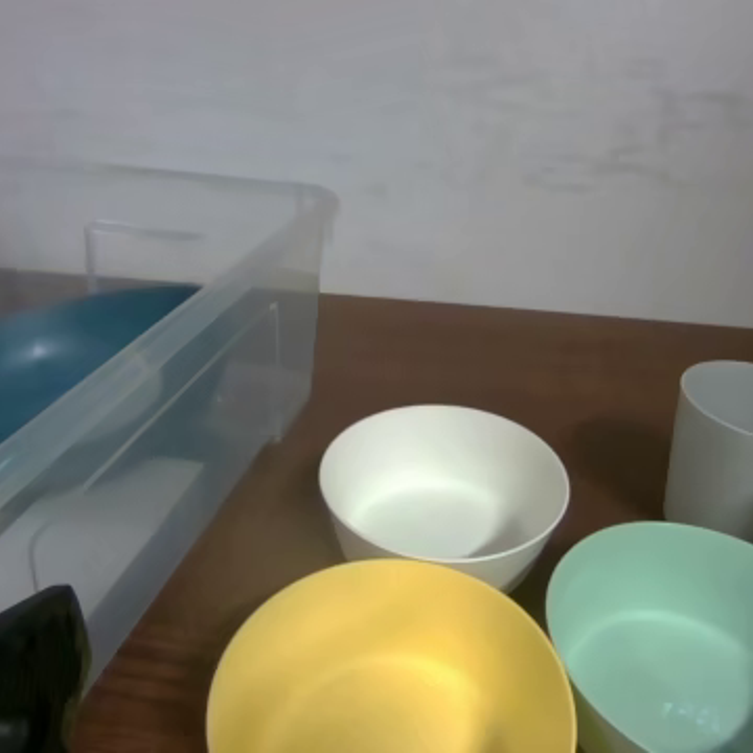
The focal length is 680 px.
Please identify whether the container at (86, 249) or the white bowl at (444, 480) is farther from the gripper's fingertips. the container
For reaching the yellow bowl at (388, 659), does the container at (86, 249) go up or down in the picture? down
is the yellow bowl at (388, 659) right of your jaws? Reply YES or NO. NO
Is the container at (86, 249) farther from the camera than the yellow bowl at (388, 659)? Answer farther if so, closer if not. farther
